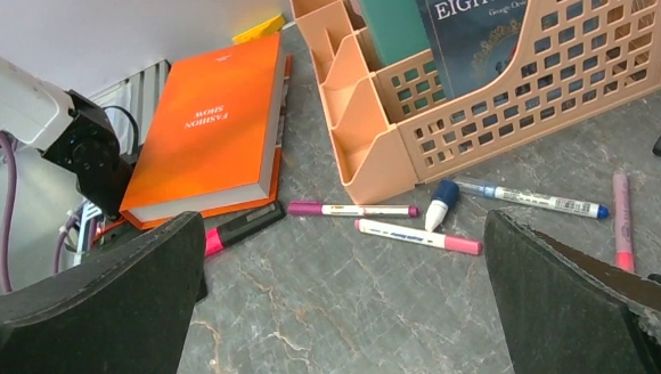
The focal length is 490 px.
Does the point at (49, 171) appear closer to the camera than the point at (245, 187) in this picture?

no

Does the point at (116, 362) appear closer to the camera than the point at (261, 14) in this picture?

yes

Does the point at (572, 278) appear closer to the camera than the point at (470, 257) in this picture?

yes

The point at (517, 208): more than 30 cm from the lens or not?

yes

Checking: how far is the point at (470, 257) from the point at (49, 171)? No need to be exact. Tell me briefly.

About 65 cm apart.

